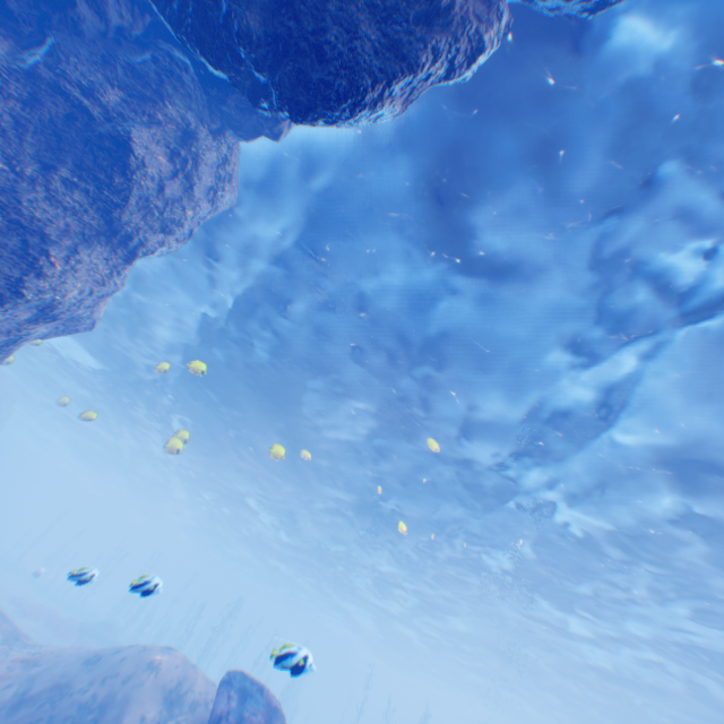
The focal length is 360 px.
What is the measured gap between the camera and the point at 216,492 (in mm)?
33000

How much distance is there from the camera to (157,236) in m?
8.28

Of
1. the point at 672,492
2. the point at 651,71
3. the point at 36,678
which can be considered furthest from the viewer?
the point at 672,492

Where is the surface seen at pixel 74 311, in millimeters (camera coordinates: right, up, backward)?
(-6244, 1092, -7852)

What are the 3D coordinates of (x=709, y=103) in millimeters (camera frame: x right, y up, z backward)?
(5477, 4070, -5699)

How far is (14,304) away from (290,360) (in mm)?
8914

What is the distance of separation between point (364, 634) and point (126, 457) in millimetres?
39066

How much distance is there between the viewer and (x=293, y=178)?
945 cm

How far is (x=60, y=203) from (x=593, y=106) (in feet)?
32.3

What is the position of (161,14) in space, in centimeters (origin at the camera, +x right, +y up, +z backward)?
(-294, 510, -531)

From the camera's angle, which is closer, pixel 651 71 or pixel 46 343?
pixel 651 71

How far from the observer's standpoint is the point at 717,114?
226 inches

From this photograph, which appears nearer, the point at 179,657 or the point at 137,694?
the point at 137,694

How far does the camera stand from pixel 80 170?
689 cm

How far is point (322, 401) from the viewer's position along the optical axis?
51.9 feet

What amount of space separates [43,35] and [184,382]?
16386 mm

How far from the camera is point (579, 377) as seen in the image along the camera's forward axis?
986cm

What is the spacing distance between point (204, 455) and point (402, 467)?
1755 centimetres

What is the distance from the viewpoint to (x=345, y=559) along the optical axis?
99.1 feet

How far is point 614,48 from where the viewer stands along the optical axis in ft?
18.8

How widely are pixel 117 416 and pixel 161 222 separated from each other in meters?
28.2

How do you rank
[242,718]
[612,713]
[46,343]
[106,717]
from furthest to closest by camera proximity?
[612,713] > [46,343] > [106,717] > [242,718]
